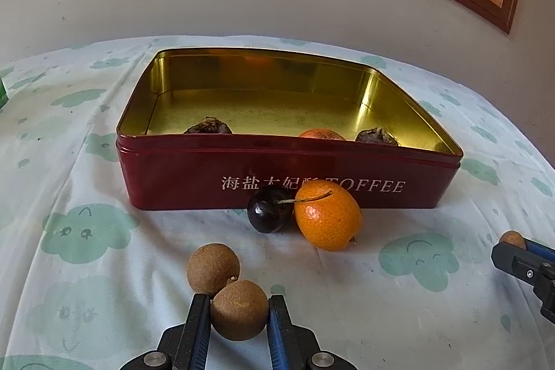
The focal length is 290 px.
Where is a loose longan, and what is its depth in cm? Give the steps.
Location: (212, 269)
Endpoints: (189, 284), (233, 252)
Size in the image = √((233 − 189)² + (284 − 252)²) = 54 px
True size ≈ 2.4 cm
Distance = focal length × true size ÷ size in the image = 290 × 2.4 ÷ 54 = 12.9 cm
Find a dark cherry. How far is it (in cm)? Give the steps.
Location: (269, 216)
Endpoints: (263, 233), (275, 185)
Size in the image = √((275 − 263)² + (233 − 185)²) = 49 px
True size ≈ 2.7 cm
Distance = focal length × true size ÷ size in the image = 290 × 2.7 ÷ 49 = 16.0 cm
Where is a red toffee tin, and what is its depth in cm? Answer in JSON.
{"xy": [187, 170], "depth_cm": 15.5}
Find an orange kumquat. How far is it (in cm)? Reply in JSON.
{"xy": [326, 216], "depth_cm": 14.3}
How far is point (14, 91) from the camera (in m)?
0.320
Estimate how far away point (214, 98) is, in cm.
27.9
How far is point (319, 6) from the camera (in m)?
0.505
